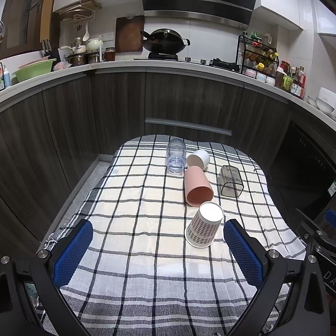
distance camera to the spot at pixel (287, 151) ... 86 cm.
the cloth-covered counter @ (134, 258) / the square smoky cup @ (231, 181) distance ... 33 cm.
the pink cup @ (197, 186) depth value ... 39 cm.
viewer distance to the white cup @ (198, 160) ... 51 cm.
the cloth-covered counter @ (134, 258)-to-spot at pixel (134, 157) depth gap ... 29 cm.
nearer of the checked paper cup @ (204, 225) and the square smoky cup @ (231, 181) ... The checked paper cup.
the spot at pixel (181, 43) camera distance ... 86 cm.
estimated depth of the spot at pixel (162, 130) ... 106 cm.
